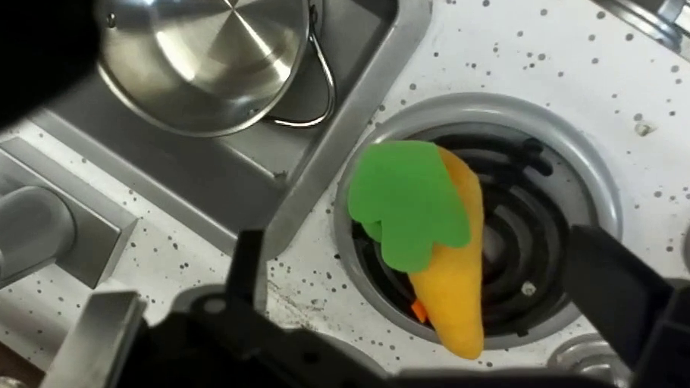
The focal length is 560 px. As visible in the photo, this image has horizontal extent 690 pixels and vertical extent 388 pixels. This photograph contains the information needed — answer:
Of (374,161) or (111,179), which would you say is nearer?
(374,161)

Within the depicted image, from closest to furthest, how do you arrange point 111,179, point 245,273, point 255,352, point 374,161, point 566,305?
point 255,352 → point 245,273 → point 374,161 → point 566,305 → point 111,179

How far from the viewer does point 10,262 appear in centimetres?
28.1

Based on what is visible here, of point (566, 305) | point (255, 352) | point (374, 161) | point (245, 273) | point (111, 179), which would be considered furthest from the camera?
point (111, 179)

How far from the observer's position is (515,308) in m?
0.269

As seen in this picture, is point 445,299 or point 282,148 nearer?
point 445,299

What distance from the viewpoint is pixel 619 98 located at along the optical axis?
0.794ft

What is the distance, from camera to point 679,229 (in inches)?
9.99

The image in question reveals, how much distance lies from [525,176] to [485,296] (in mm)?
62

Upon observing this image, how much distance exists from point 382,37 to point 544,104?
0.080 m

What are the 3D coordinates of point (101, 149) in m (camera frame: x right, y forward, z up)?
(-0.142, 0.317, 0.026)

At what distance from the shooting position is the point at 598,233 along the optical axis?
6.04 inches

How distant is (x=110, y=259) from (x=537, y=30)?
263mm

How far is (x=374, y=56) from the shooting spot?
26.0 cm

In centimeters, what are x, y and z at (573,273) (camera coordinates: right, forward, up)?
(6.5, 16.2, -2.3)

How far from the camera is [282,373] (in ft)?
0.285

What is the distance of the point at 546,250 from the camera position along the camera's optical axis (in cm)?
25.7

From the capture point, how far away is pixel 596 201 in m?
0.248

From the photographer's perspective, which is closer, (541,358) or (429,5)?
(429,5)

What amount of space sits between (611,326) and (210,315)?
9.8cm

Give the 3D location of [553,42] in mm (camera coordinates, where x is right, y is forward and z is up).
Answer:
(89, 241, 65)

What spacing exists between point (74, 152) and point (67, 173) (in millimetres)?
15

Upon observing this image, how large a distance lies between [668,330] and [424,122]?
0.555 ft
